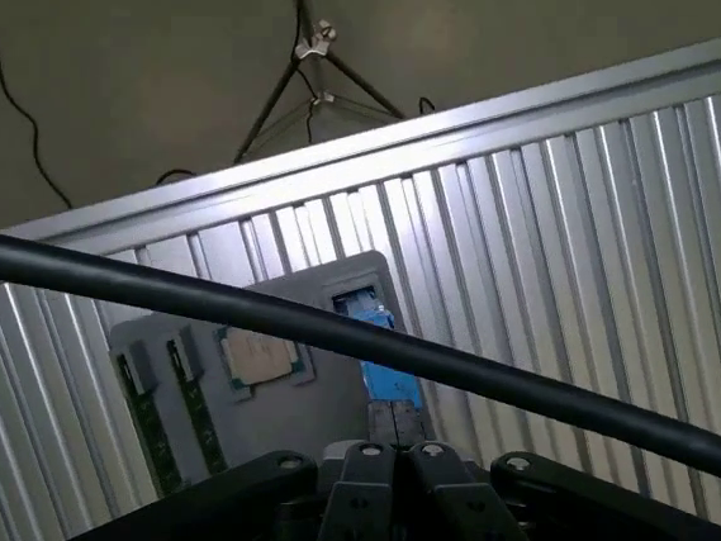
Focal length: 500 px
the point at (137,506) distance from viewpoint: 36.9 cm
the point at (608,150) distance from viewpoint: 36.2 cm
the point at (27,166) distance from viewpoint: 116.7 cm
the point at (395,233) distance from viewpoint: 36.1 cm
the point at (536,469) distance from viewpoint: 10.4 cm
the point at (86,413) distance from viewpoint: 36.4 cm
